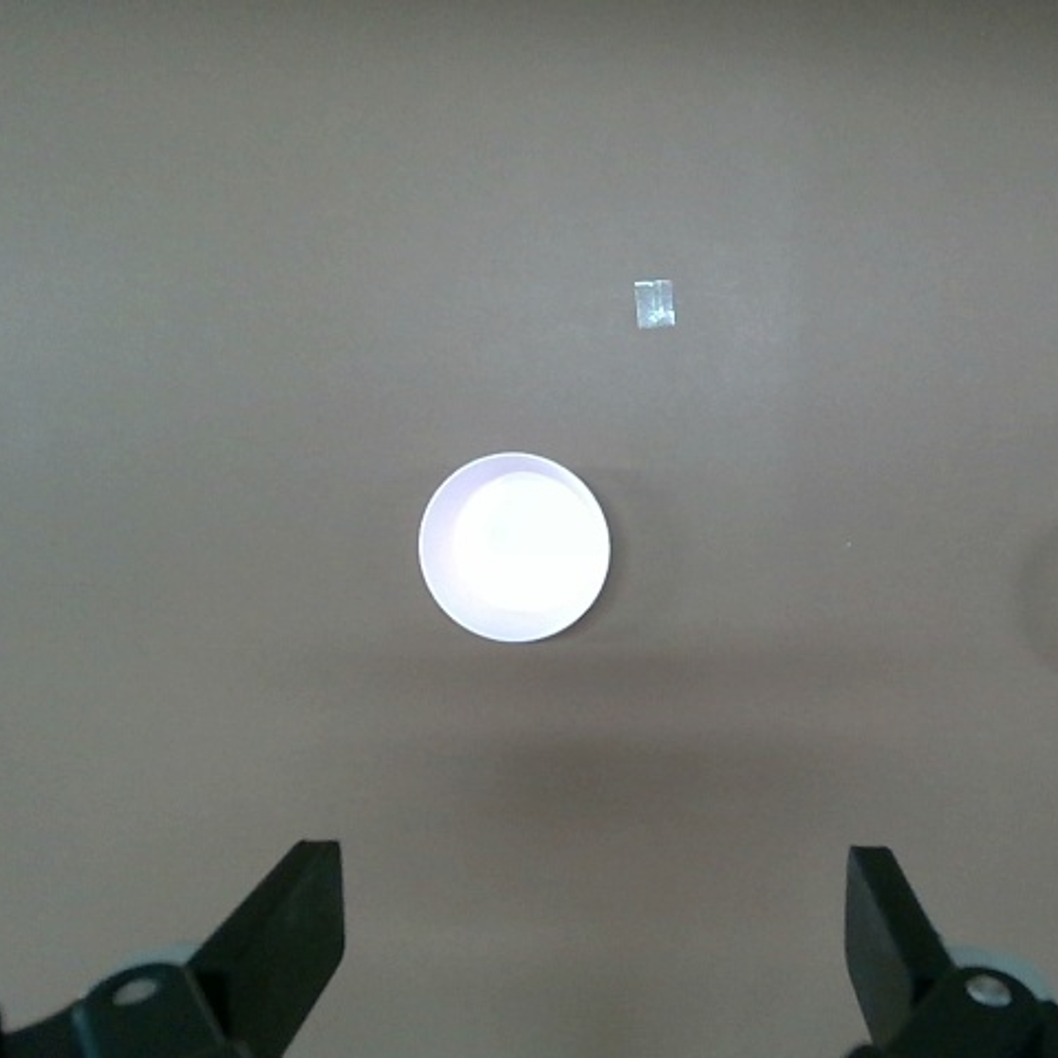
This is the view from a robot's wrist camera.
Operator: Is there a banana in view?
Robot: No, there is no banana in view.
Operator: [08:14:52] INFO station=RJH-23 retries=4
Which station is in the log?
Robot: Station RJH-23
Operator: the object at (x=516, y=549) how wide
Robot: approximately 122 mm
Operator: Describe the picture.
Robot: A round white container sits on a plain grey-brown surface near a small shiny clear square, with two dark gripper fingers at the bottom corners.
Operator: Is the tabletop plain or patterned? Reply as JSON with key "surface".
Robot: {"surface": "plain"}
